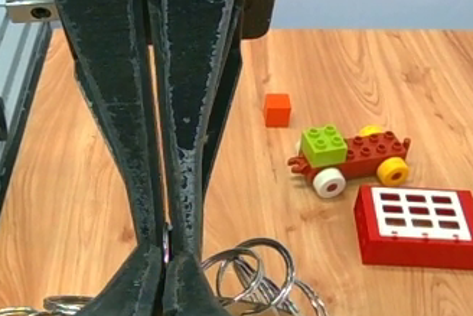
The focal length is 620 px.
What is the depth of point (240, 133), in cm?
63.6
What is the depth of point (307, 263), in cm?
51.7
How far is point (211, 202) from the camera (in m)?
0.57
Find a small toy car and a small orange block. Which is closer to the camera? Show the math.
Small toy car: at (330, 160), depth ≈ 56.1 cm
Small orange block: at (276, 100), depth ≈ 64.0 cm
Depths: 56.1 < 64.0
Closer: small toy car
